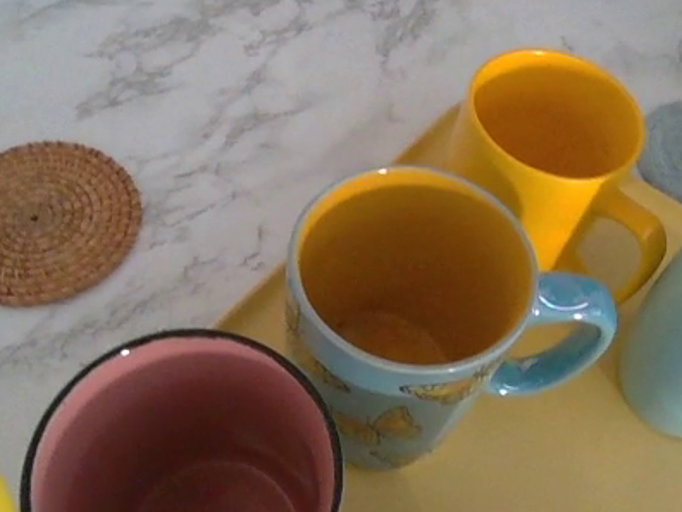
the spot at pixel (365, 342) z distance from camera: 32.9cm
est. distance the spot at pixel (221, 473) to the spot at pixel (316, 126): 22.3cm
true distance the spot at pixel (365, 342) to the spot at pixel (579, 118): 15.2cm
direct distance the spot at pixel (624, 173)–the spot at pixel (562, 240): 4.2cm
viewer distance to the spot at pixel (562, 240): 31.4cm
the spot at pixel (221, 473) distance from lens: 28.6cm
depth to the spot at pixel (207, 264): 36.0cm
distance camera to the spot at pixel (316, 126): 42.3cm
